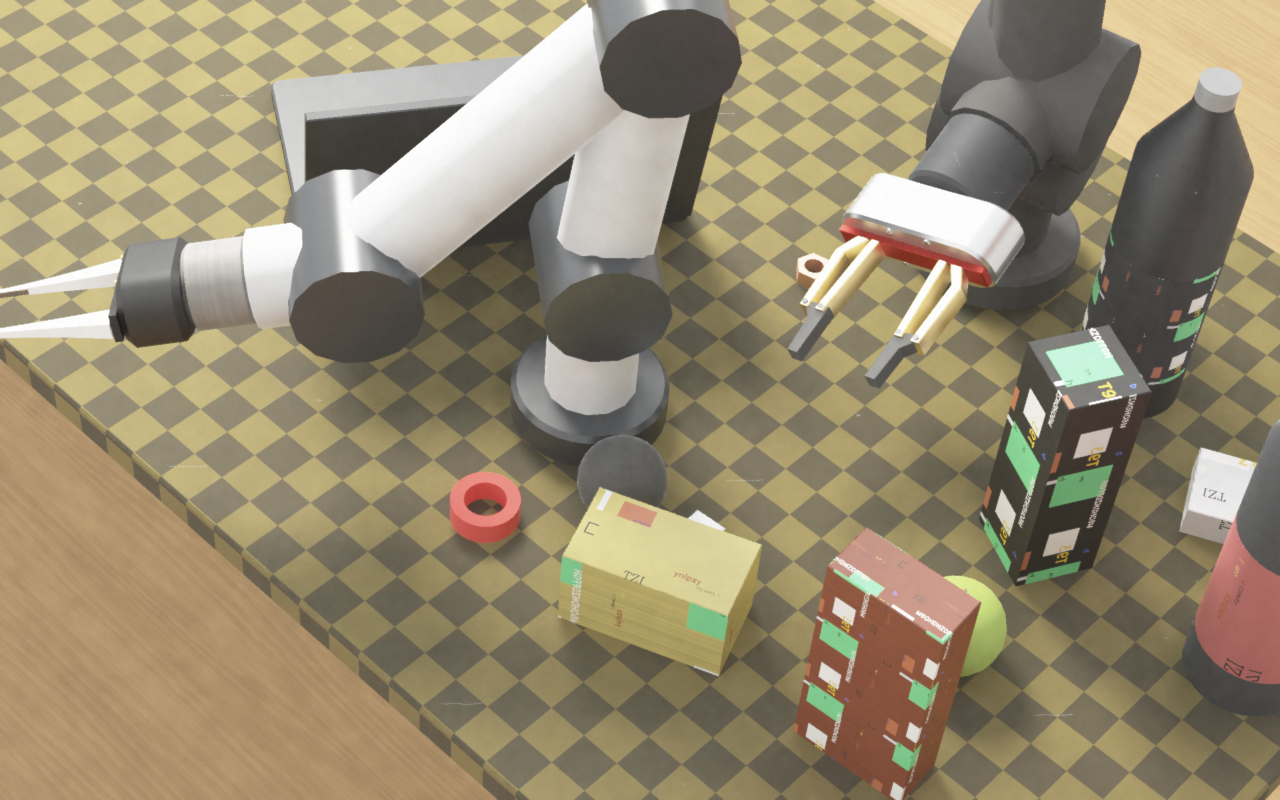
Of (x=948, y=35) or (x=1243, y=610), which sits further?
(x=948, y=35)

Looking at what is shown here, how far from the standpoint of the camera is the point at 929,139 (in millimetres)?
1892

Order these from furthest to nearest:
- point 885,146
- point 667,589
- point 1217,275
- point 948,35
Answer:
point 948,35 → point 885,146 → point 1217,275 → point 667,589

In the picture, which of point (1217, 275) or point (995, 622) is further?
point (1217, 275)

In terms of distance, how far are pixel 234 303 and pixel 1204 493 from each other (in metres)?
0.735

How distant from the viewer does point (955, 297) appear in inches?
67.75

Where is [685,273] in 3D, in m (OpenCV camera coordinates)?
(0.037, -0.104, 1.965)

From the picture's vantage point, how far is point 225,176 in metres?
2.004

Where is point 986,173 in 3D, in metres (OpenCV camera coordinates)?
(0.254, -0.166, 1.757)

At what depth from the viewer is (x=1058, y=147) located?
1.792m

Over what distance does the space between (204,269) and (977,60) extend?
59.3cm

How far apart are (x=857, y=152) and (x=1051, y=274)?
226 millimetres

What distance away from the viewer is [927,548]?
1.790m

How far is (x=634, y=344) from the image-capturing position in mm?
1734

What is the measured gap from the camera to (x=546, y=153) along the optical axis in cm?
159.4

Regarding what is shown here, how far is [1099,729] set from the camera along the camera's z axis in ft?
5.549

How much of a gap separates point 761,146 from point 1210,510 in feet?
1.712
